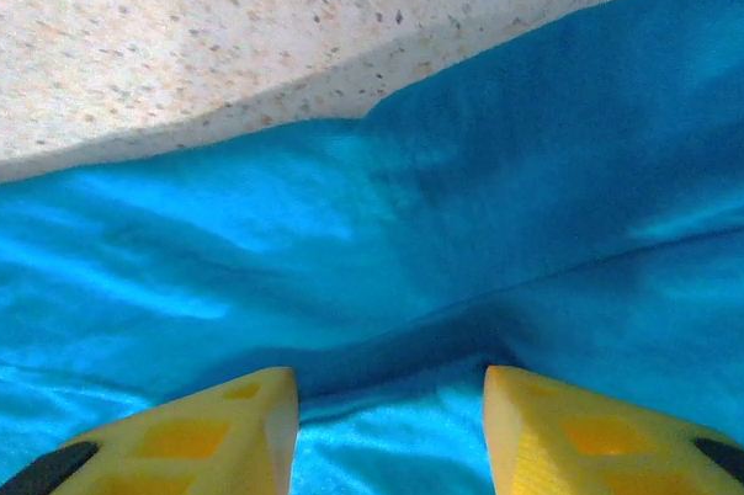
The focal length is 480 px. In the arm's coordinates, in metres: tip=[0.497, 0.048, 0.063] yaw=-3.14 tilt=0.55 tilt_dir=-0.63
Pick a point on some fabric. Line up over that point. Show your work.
Fabric: at (551, 207)
Going straight down, the gripper lands at: (457, 321)
Gap right in the picture ≈ 0.023 m
Gap up in the picture ≈ 0.032 m
Picture right, in the arm's axes = (cos(yaw), sin(yaw)) = (cos(-3.14), sin(-3.14)) = (-1.000, -0.002)
Picture up, in the arm's axes = (-sin(yaw), cos(yaw)) = (0.002, -1.000)
Move = gap right · picture right + gap up · picture up = 0.023 · (-1.000, -0.002) + 0.032 · (0.002, -1.000) = (-0.023, -0.032) m
New position = tip + move = (0.497, 0.048) + (-0.023, -0.032) = (0.474, 0.016) m
Distance to move = √((-0.023)² + (-0.032)²) = 0.039 m
Lined up before moving (within 0.02 m)? 0.039 ≥ 0.02, so no
